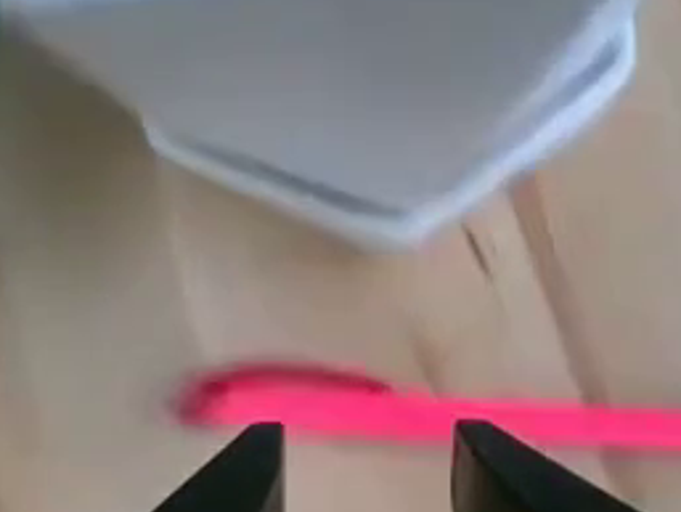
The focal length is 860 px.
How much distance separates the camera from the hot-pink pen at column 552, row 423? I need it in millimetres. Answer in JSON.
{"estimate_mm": 204}
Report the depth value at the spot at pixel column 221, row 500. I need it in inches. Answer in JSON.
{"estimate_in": 3.1}
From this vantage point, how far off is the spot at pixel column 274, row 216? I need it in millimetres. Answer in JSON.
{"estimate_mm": 232}
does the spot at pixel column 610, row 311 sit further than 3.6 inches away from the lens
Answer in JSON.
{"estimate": true}
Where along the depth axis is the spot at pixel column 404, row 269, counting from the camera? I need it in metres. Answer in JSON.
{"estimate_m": 0.224}
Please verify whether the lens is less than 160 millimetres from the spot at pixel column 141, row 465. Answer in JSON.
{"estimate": false}
